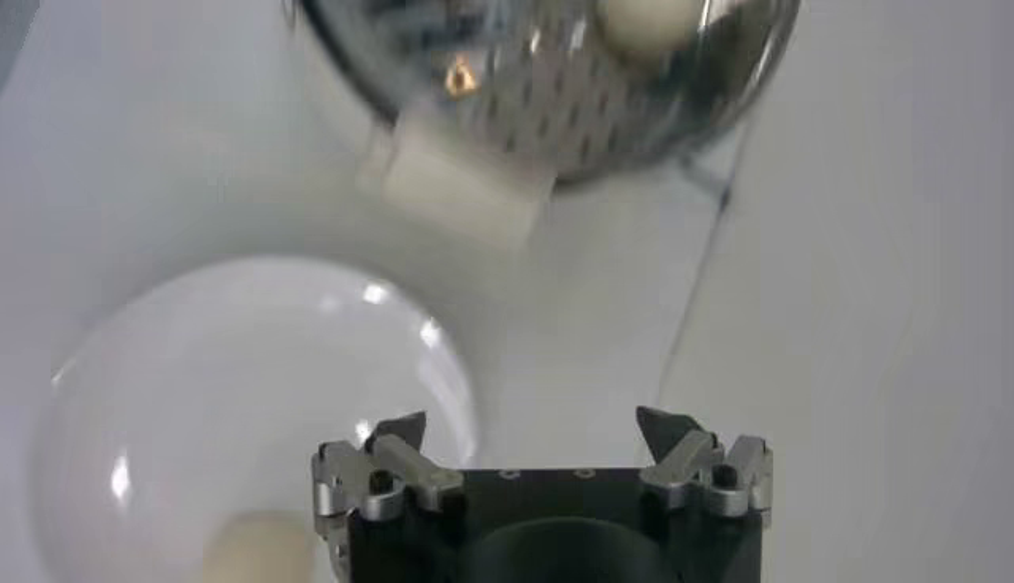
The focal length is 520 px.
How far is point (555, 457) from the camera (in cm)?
52.4
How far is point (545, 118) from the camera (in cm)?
32.8
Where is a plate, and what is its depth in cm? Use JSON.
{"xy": [255, 396], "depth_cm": 40.3}
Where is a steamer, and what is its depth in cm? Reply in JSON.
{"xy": [539, 80], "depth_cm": 32.4}
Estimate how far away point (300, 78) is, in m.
0.399
